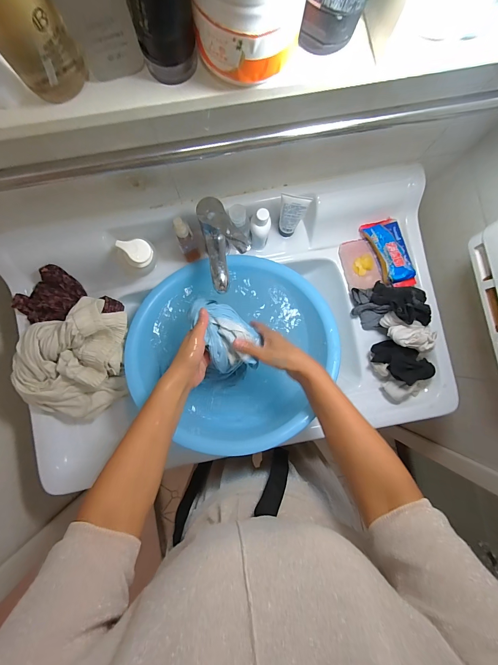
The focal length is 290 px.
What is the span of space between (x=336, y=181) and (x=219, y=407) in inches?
19.48

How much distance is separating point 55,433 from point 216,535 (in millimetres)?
432

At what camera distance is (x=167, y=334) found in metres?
0.578

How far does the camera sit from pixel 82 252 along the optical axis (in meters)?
0.541

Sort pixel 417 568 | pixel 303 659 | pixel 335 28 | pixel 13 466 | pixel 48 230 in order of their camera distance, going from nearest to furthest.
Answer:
pixel 303 659, pixel 335 28, pixel 417 568, pixel 48 230, pixel 13 466

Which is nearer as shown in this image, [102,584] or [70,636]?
[70,636]

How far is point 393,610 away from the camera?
204 mm

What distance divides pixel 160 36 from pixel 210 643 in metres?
0.397

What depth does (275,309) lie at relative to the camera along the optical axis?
1.939 ft

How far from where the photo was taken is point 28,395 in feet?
1.608

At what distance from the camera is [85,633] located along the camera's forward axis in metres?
0.224

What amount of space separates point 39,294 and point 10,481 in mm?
383

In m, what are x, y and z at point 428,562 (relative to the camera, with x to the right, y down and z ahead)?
(0.157, 0.201, 0.250)

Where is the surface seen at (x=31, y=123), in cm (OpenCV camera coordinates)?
(-15.8, -15.2, 20.8)

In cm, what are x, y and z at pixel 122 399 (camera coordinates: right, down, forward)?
(-25.3, 13.4, 56.9)

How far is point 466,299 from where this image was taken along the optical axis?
24.10 inches

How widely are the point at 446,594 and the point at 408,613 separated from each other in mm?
46

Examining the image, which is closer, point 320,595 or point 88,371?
point 320,595

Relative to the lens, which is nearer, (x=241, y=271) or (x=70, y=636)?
(x=70, y=636)

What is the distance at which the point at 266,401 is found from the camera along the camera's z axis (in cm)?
55.6

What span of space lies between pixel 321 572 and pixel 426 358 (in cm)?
48.2

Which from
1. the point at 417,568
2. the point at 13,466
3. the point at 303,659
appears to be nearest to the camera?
the point at 303,659

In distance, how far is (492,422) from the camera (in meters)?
0.613
